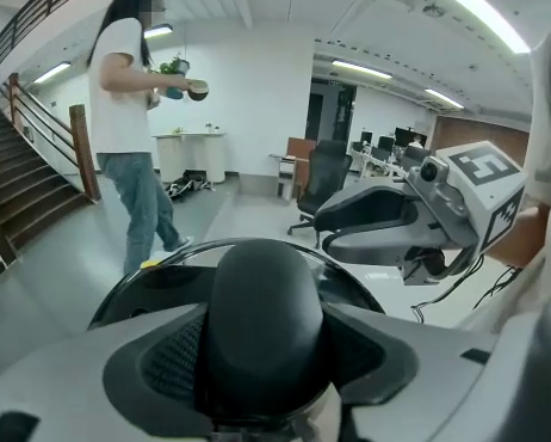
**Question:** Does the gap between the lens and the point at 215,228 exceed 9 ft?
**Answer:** no

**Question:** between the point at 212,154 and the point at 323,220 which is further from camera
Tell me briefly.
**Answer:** The point at 212,154 is deeper.

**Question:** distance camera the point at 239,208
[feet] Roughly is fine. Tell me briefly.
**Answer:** Depth: 8 ft.

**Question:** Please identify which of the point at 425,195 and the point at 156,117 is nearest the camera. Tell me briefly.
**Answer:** The nearer one is the point at 425,195.

